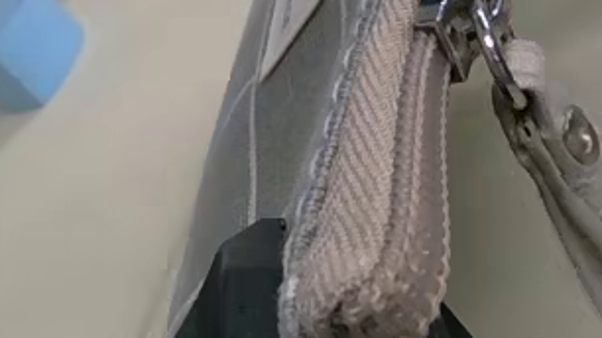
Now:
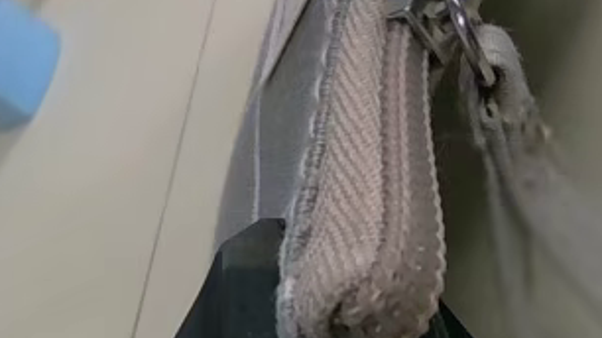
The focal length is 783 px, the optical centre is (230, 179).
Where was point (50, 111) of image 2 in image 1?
[64, 100]
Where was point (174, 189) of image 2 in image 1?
[194, 193]
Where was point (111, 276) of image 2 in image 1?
[114, 268]
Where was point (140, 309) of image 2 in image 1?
[144, 304]
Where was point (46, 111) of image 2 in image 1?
[60, 99]
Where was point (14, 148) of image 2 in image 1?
[20, 131]
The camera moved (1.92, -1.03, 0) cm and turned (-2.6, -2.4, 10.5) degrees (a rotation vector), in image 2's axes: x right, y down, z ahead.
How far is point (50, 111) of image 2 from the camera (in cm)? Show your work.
Same point in image 1: (64, 100)
Lens distortion: small
With the camera's turn undone = (64, 100) rotated by (2.6, 2.4, -10.5) degrees = (82, 93)
Shift in x = 82 − 50 = 32 px
Pixels from centre = 82 − 230 = -148 px
Depth = (focal length × move right − pixels from centre × move ahead) / shift = (783 × 1.92 − (-148) × 0) / 32 = (1503.36 − 0) / 32 = 1503.36 / 32 = 47.0 cm
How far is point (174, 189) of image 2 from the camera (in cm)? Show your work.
Same point in image 1: (194, 193)
Lens distortion: small
With the camera's turn undone = (194, 193) rotated by (2.6, 2.4, -10.5) degrees = (227, 161)
Shift in x = 227 − 174 = 53 px
Pixels from centre = 227 − 230 = -3 px
Depth = (focal length × move right − pixels from centre × move ahead) / shift = (783 × 1.92 − (-3) × 0) / 53 = (1503.36 − 0) / 53 = 1503.36 / 53 = 28.4 cm
